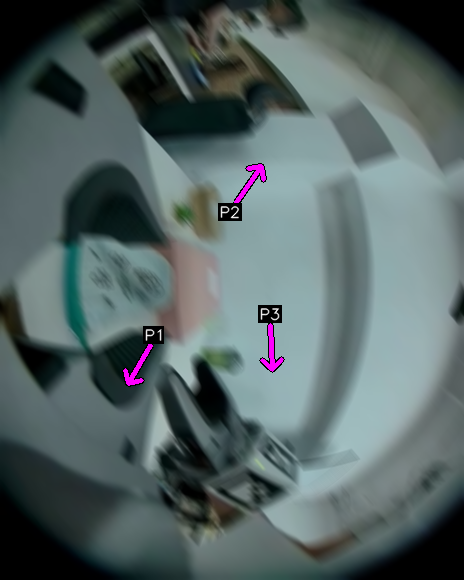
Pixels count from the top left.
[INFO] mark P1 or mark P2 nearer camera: Mark P1
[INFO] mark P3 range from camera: 70.2 centimetres
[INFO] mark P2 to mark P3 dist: 100.6 centimetres
